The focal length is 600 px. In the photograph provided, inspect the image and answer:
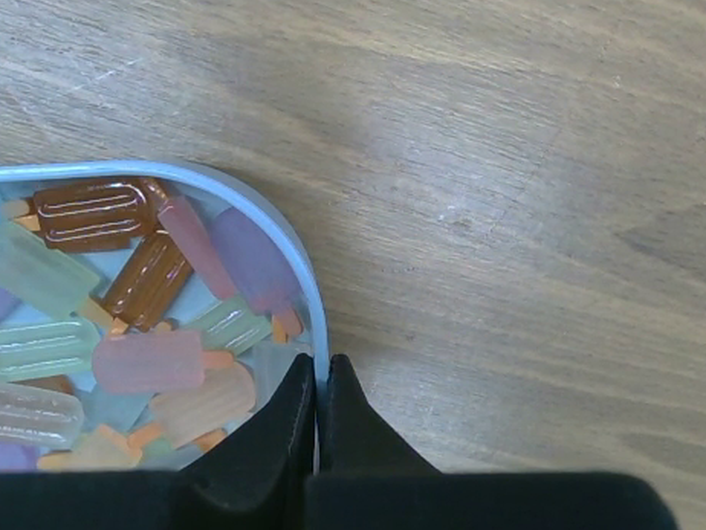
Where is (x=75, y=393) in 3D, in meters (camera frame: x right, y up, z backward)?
(-0.076, -0.035, -0.161)

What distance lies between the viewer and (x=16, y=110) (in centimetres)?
15.0

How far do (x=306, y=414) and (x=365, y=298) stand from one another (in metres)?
0.064

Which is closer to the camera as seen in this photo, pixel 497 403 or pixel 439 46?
pixel 439 46

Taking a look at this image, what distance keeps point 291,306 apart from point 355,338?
0.022 m

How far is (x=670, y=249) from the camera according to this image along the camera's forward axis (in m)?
0.172

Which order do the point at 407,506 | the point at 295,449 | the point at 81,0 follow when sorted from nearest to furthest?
1. the point at 407,506
2. the point at 295,449
3. the point at 81,0

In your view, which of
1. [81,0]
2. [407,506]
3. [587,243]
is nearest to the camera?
[407,506]

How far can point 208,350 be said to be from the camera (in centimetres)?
16.1

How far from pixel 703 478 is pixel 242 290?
0.517ft

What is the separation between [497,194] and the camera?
0.165 m

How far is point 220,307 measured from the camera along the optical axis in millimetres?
159

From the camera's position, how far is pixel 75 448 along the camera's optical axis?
0.537 feet

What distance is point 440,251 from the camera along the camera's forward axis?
16.6 centimetres

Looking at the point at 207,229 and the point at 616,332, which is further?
the point at 616,332

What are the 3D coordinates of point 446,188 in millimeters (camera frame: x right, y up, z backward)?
(25, 20, -163)

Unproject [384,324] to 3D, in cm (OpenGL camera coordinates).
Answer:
(0.9, -1.7, -16.9)

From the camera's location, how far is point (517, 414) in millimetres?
179

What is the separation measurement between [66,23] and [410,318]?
0.116m

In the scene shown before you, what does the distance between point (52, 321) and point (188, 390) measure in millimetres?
40

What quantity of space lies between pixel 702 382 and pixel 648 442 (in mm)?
24

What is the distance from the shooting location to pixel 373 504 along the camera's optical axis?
0.032m
